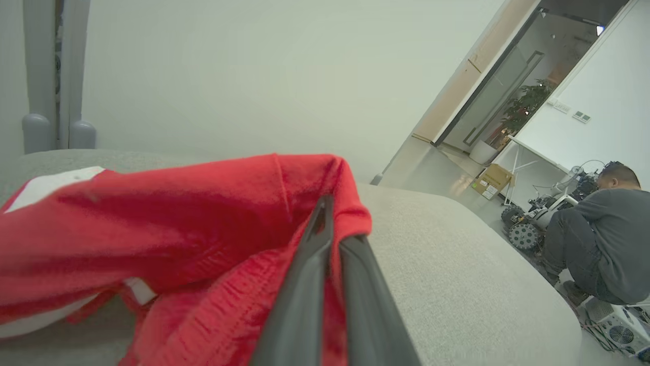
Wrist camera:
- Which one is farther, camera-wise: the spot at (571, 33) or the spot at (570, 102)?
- My answer is the spot at (571, 33).
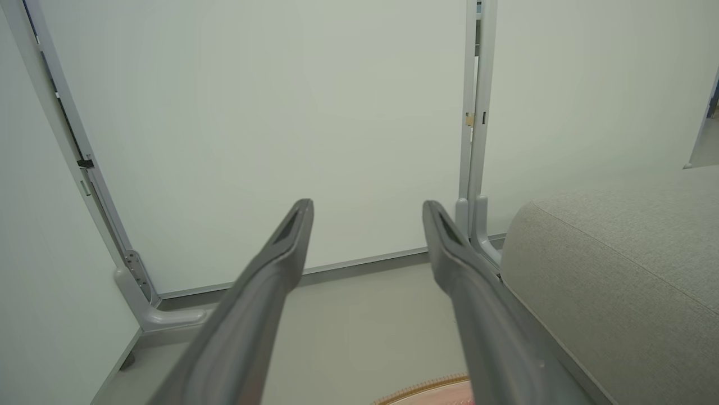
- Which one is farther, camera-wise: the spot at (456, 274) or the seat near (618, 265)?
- My answer is the seat near (618, 265).
